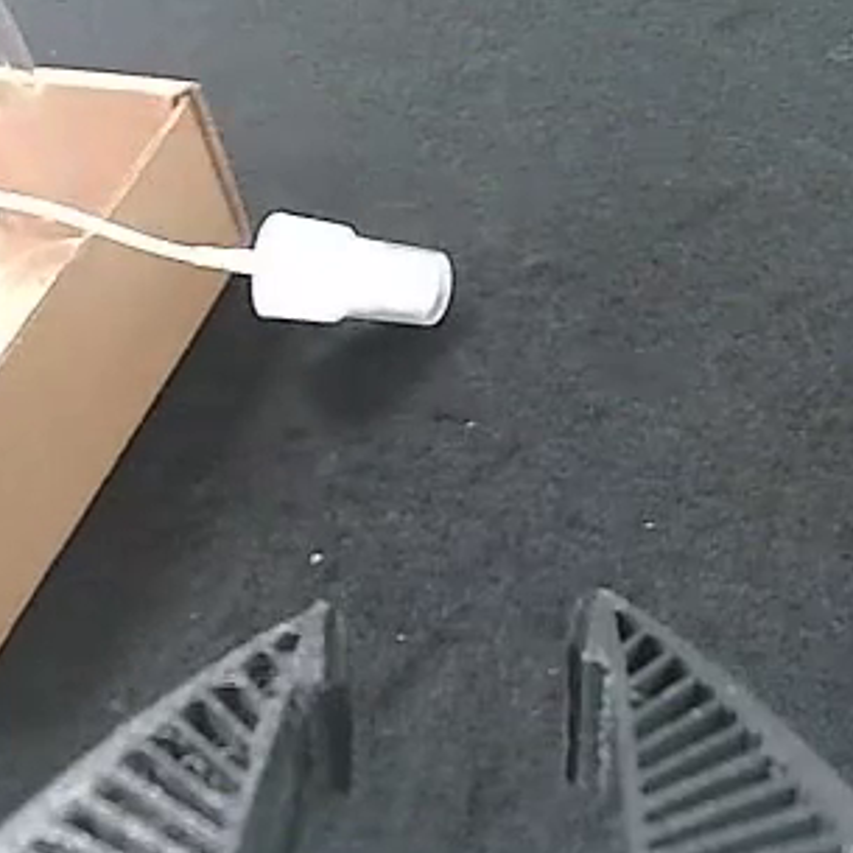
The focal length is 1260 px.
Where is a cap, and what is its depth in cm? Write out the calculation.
Pixel: (320, 272)
Endpoints: (346, 318), (356, 234)
Apparent size = sqrt((356 - 346)^2 + (318 - 234)^2) = 85 px
True size: about 1.8 cm
Depth = focal length * true size / apparent size = 1260 * 1.8 / 85 = 26.7 cm
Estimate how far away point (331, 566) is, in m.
0.249
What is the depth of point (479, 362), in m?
0.273
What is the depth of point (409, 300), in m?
0.279
